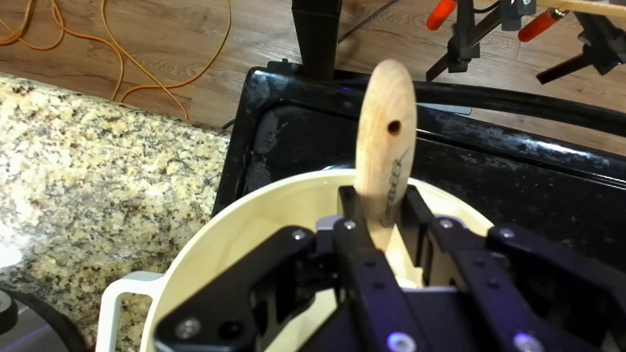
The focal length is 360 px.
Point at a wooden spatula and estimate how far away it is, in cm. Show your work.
Location: (383, 105)
Edges: (355, 151), (414, 158)
Span in pixels = √((414 - 355)² + (158 - 151)²) = 59 px
Real span ≈ 2.4 cm
Depth = focal length · real span / span in pixels = 360 · 2.4 / 59 = 14.6 cm
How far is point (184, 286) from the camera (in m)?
0.221
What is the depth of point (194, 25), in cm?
123.5
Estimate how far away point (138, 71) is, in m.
1.241
